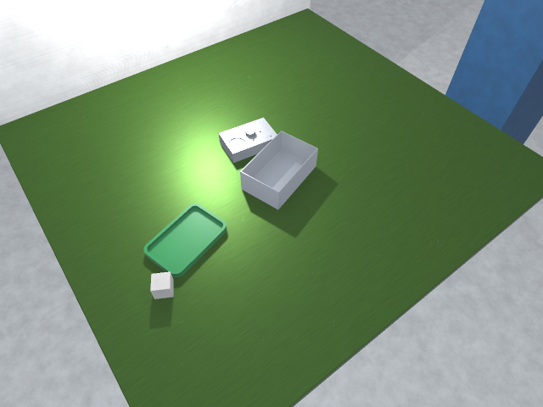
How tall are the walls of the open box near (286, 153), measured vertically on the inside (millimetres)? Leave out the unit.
70
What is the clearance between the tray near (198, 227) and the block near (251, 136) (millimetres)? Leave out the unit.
184
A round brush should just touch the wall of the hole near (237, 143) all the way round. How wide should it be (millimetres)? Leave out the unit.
49
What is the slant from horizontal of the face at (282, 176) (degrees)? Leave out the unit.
0
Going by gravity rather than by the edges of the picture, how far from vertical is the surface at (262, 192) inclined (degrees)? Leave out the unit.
0
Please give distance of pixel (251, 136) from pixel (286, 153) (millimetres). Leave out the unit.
115
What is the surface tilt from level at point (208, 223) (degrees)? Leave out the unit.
0
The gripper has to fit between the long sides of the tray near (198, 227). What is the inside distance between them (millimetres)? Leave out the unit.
107
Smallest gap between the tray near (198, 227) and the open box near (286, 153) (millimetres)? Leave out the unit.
118
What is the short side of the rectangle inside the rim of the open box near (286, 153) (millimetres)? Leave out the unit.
118
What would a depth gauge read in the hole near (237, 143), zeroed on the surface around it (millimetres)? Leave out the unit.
3
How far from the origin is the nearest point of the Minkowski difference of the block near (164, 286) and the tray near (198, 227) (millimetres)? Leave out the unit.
7
